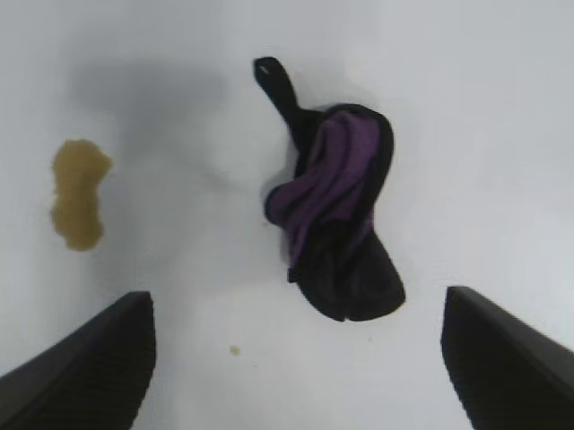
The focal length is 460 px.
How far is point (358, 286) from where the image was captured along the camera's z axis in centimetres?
23.0

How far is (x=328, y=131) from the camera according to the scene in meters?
0.223

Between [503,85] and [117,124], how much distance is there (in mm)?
226

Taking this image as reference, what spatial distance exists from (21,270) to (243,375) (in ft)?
0.519

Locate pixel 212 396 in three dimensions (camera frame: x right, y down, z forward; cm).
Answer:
(-4.5, 11.1, 26.7)

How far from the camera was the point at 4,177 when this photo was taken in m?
0.302

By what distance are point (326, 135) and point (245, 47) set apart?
9.3cm

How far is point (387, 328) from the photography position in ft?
0.825

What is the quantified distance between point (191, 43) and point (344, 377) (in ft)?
0.711

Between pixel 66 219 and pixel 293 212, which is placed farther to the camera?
pixel 66 219

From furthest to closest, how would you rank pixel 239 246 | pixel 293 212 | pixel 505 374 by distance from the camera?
pixel 239 246 > pixel 293 212 > pixel 505 374

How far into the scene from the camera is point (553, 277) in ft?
0.780

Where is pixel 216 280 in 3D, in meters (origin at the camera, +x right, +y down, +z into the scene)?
(-0.043, 0.045, 0.271)

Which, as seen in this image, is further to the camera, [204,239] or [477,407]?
[204,239]

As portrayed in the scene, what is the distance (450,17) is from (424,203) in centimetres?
10.4

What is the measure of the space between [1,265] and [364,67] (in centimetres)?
25.9

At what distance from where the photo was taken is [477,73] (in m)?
0.251

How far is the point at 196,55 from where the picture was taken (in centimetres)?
28.3

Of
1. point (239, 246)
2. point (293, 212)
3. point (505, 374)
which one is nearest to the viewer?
point (505, 374)

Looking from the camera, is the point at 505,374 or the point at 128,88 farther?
the point at 128,88

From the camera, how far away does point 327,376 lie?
0.256 meters

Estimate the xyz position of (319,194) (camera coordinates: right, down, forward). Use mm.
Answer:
(14, -5, 223)

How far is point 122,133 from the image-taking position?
28.9 centimetres
